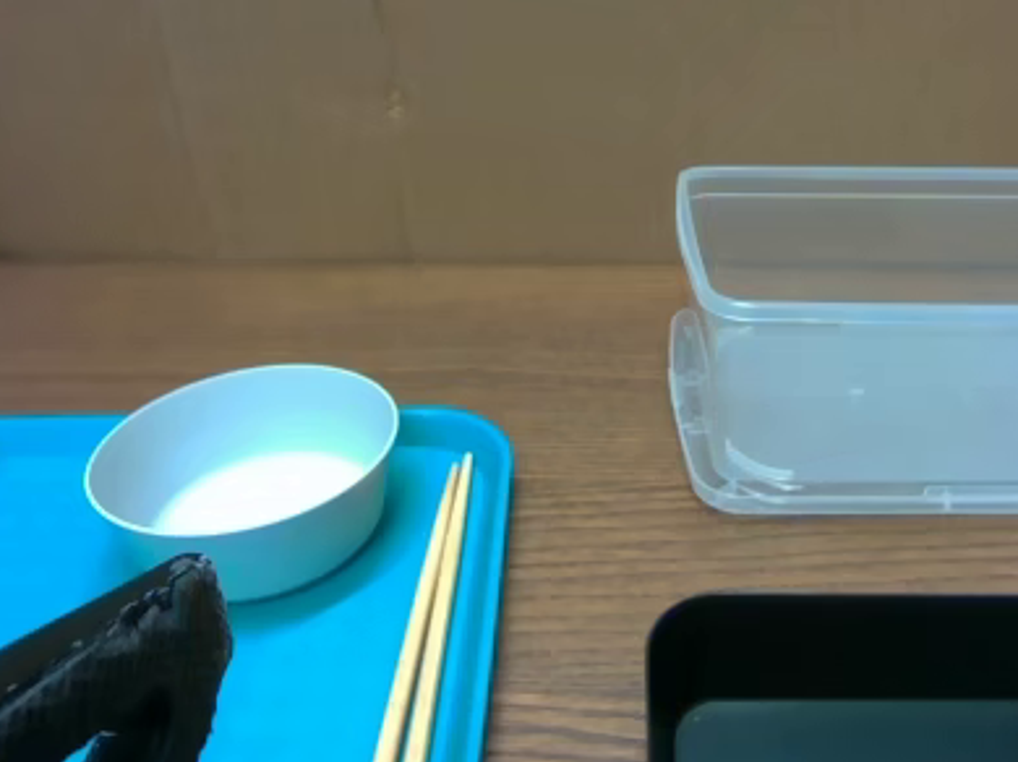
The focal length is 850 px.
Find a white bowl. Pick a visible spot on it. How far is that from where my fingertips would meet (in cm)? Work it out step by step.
Where the fingertips would meet: at (624, 602), depth ≈ 9.5 cm
White bowl: at (236, 476), depth ≈ 39.4 cm
Ahead = object depth - fingertip depth = 39.4 - 9.5 = 29.9 cm
Right of the fingertips ≈ -18.2 cm
Down from the fingertips ≈ 5.1 cm
Total distance = √(ahead² + right² + down²) = √(29.9² + (-18.2)² + 5.1²) = 35.4 cm
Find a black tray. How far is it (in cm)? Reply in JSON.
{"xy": [794, 677], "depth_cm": 28.7}
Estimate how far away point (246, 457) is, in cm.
40.1
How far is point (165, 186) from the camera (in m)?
0.618
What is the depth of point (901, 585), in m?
0.345
